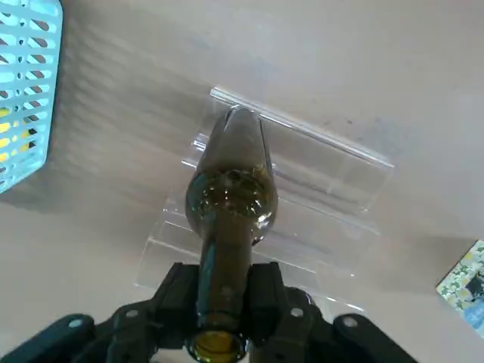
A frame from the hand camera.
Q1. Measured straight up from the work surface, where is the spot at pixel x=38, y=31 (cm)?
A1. Its height is 5.2 centimeters.

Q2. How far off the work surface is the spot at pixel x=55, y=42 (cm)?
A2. It's 1.6 centimeters up.

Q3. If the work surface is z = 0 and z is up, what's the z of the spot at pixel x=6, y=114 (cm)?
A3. Its height is 10.3 centimeters.

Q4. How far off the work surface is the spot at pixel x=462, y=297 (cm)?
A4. It's 4.5 centimeters up.

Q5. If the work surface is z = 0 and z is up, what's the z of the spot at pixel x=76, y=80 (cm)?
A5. It's 0.0 centimeters up.

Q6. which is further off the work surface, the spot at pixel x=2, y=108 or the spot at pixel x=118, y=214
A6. It's the spot at pixel x=2, y=108.

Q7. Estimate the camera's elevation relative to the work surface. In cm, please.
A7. It's 43.5 centimeters up.

